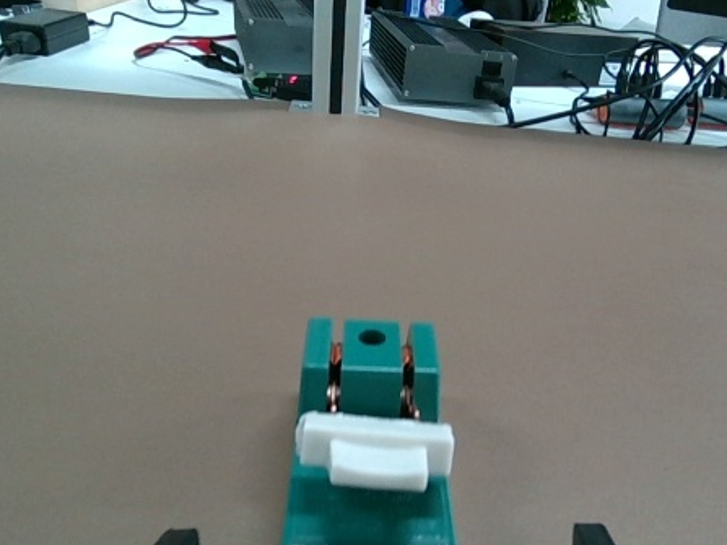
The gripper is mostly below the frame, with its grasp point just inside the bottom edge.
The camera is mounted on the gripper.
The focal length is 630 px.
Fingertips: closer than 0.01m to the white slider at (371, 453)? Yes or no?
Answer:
No
